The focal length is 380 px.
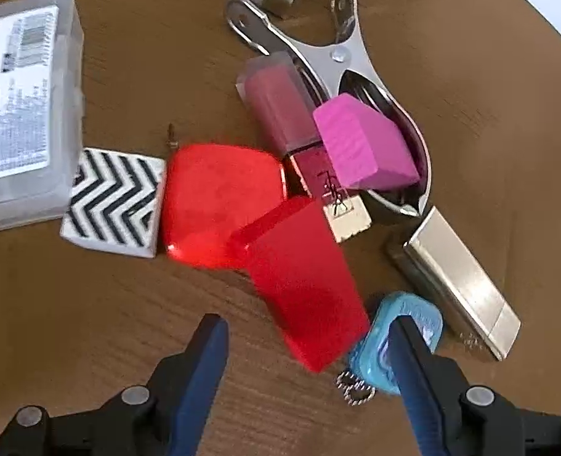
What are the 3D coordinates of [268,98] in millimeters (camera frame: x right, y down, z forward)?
(-5, -52, 148)

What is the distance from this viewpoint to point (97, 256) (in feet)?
0.440

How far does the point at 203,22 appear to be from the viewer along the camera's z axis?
16.1 cm

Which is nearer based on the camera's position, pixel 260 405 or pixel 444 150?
pixel 260 405

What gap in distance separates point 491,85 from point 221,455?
0.835 ft

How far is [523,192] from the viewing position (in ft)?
0.649

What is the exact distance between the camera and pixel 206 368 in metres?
0.097

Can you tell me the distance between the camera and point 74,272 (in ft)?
0.429

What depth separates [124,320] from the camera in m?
0.133

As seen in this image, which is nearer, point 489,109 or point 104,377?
point 104,377

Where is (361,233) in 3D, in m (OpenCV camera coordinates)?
(0.035, 0.003, 0.165)

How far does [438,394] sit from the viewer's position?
7.4cm

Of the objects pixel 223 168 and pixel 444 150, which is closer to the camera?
pixel 223 168

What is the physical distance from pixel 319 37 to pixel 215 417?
182mm

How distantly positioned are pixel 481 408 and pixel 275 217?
8.6cm

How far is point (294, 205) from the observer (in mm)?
131

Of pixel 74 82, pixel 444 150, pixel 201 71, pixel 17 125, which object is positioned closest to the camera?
pixel 17 125

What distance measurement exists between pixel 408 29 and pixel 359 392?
0.198 m

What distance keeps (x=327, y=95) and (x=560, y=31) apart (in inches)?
11.85

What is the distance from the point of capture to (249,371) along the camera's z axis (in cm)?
14.2

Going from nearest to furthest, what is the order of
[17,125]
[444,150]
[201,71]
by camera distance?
[17,125] < [201,71] < [444,150]

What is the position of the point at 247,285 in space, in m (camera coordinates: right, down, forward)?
(-0.013, 0.023, 0.147)

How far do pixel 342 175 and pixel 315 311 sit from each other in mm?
47
